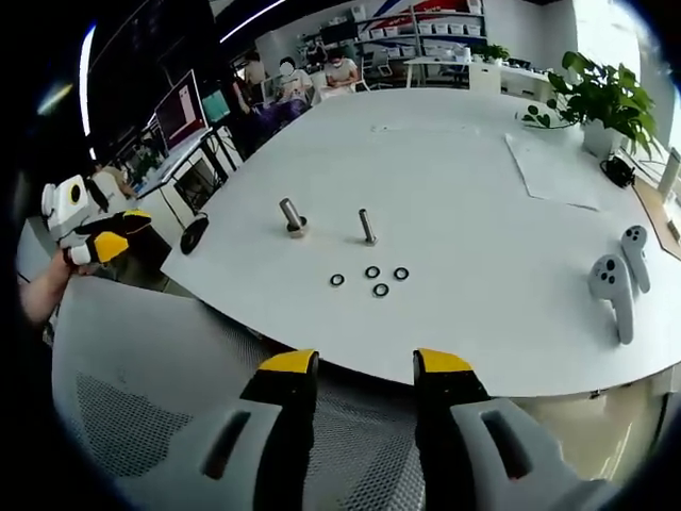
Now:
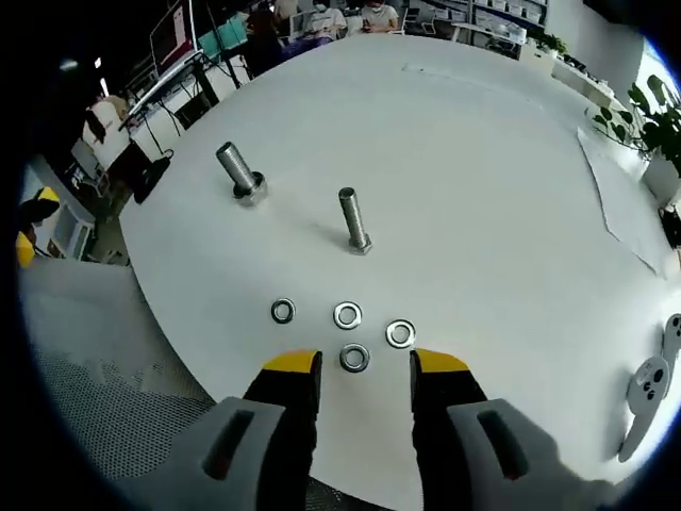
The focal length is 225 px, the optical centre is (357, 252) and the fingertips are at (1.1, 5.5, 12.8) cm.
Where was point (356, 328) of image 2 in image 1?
[379, 276]
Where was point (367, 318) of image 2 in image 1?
[384, 270]
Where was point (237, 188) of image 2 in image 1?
[291, 226]
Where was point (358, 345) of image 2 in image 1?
[381, 283]
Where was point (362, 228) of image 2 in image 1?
[371, 231]
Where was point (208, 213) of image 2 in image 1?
[266, 246]
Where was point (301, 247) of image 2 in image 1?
[339, 249]
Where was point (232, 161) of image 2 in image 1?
[289, 210]
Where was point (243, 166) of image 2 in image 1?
[295, 212]
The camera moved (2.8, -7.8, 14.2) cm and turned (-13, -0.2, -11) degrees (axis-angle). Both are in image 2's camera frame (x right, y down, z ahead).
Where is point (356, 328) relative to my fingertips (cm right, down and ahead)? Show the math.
In image 1: (379, 276)
Lens distortion: small
Without the rotation = (379, 276) rotated by (13, 0.2, 11) degrees = (380, 229)
Disparity in y = 229 - 328 = -99 px
Pixels from centre = 229 - 252 = -23 px
Depth = (focal length * move down - pixels from centre * move ahead) / disparity = (225 * (-7.8) - (-23) * 14.2) / (-99) = (-1755 - (-326.6)) / (-99) = -1428.4 / (-99) = 14.4 cm
Right of the camera ~ 0.0 cm
Down from the camera ~ 5.0 cm
Offset = (right, down, depth) - fingertips = (0.0, 5.0, 14.4) - (1.1, 5.5, 12.8) = (-1.1, -0.5, 1.6) cm
Between the fingers? no
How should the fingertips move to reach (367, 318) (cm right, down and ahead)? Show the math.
In image 1: (384, 270)
Lens distortion: small
Without the rotation = (384, 270) rotated by (13, 0.2, 11) degrees = (386, 224)
Disparity in y = 224 - 318 = -94 px
Pixels from centre = 224 - 252 = -28 px
Depth = (focal length * move down - pixels from centre * move ahead) / disparity = (225 * (-7.8) - (-28) * 14.2) / (-94) = (-1755 - (-397.6)) / (-94) = -1357.4 / (-94) = 14.4 cm
Right of the camera ~ 0.7 cm
Down from the camera ~ 4.4 cm
Offset = (right, down, depth) - fingertips = (0.7, 4.4, 14.4) - (1.1, 5.5, 12.8) = (-0.4, -1.1, 1.6) cm
Between the fingers? no
